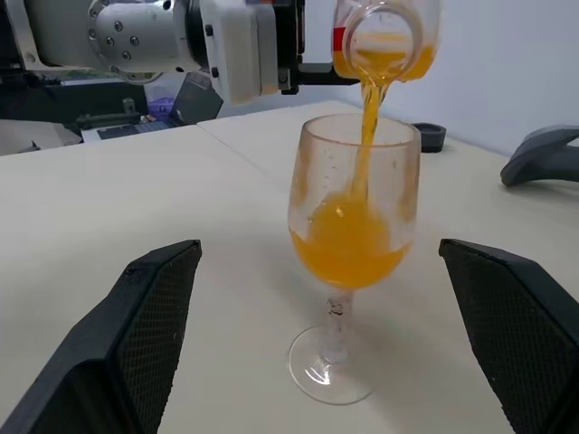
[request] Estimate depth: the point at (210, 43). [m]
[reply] The point at (210, 43) sits about 0.176 metres away.
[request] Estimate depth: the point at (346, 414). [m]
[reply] The point at (346, 414) sits about 0.218 metres away.
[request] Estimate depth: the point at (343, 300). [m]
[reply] The point at (343, 300) sits about 0.217 metres away.
